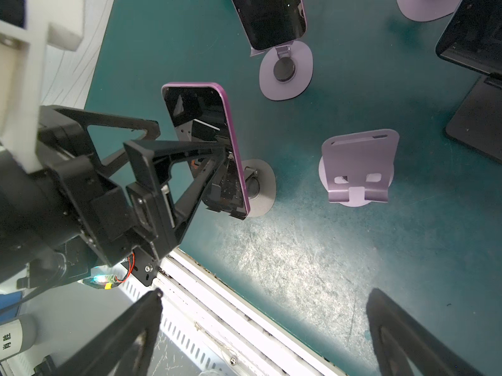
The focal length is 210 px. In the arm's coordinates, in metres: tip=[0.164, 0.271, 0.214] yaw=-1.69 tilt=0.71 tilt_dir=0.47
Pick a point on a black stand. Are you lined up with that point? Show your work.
Black stand: pixel (501, 120)
Spot straight below the gripper: (329, 238)
Error right in the image ≈ 0.172 m
Error up in the image ≈ 0.118 m
Image right, in the arm's axes = (cos(yaw), sin(yaw)) = (cos(-1.69), sin(-1.69)) = (-0.119, -0.993)
Image up, in the arm's axes = (-sin(yaw), cos(yaw)) = (0.993, -0.119)
Move = error right × image right + error up × image up = 0.172 × (-0.119, -0.993) + 0.118 × (0.993, -0.119) = (0.097, -0.185) m
Goal = tip + move = (0.164, 0.271) + (0.097, -0.185) = (0.261, 0.086) m
Distance to move = √(0.097² + (-0.185)²) = 0.209 m
Lined up (within 0.02 m)? 0.209 ≥ 0.02, so no
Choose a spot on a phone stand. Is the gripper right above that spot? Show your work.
Phone stand: pixel (261, 184)
Spot straight below the gripper: (329, 238)
Error right in the image ≈ -0.095 m
Error up in the image ≈ 0.068 m
Image right, in the arm's axes = (cos(yaw), sin(yaw)) = (cos(-1.69), sin(-1.69)) = (-0.119, -0.993)
Image up, in the arm's axes = (-sin(yaw), cos(yaw)) = (0.993, -0.119)
Move = error right × image right + error up × image up = -0.095 × (-0.119, -0.993) + 0.068 × (0.993, -0.119) = (0.079, 0.086) m
Goal = tip + move = (0.164, 0.271) + (0.079, 0.086) = (0.243, 0.357) m
Distance to move = √(0.079² + 0.086²) = 0.117 m
Lined up (within 0.02 m)? 0.117 ≥ 0.02, so no
